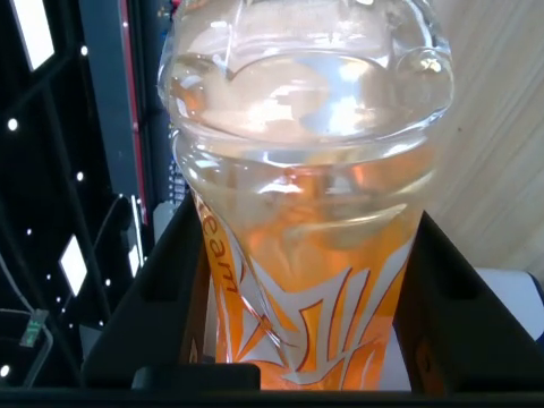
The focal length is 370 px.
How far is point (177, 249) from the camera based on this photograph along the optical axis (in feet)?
0.309

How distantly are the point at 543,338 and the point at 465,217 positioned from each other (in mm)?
100

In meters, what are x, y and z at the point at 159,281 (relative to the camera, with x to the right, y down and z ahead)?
(-0.026, 0.018, 0.086)

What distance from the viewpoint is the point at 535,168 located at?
183mm

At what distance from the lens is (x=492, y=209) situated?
210mm

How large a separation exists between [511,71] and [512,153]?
4.8cm

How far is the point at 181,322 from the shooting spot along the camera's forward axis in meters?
0.075

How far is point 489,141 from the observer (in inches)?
8.73

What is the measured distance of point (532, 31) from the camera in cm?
19.8

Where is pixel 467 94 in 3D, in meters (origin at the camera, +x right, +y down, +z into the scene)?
(0.130, -0.073, 0.251)

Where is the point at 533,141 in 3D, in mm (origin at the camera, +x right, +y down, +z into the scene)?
(130, -31, 187)

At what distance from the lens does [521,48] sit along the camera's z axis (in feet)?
0.670

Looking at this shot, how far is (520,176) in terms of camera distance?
0.192 m

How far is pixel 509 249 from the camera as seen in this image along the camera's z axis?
0.193m
